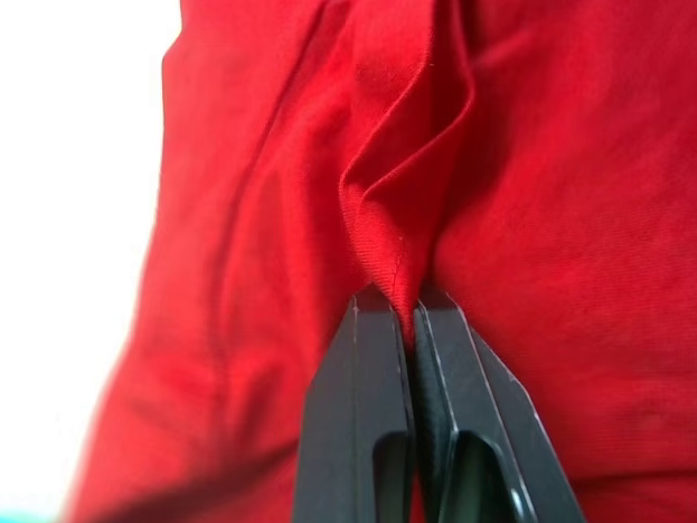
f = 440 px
> How far off is the point at (523, 324) from the point at (433, 63)?
(A) 5.6 cm
(B) 11.1 cm
A
> Is it the point at (448, 56) or the point at (313, 404) that's farther from the camera?
(A) the point at (448, 56)
(B) the point at (313, 404)
A
> Which is more close to camera, the point at (474, 484) or the point at (245, 290)?
(A) the point at (474, 484)
(B) the point at (245, 290)
A
> How long would a straight line from the point at (638, 380) to the point at (474, 484) be?
(A) 3.0 cm
(B) 4.2 cm
B
> what is distance between the point at (313, 404) and the point at (245, 290)
(A) 4.2 cm
(B) 8.3 cm
A
> 4.2 cm: is the point at (433, 63) farther than that from the camera?
(A) Yes
(B) No
A
> Please report the distance between the lens and the point at (523, 324).
(A) 3.9 cm
(B) 5.8 cm
(C) 8.7 cm
C
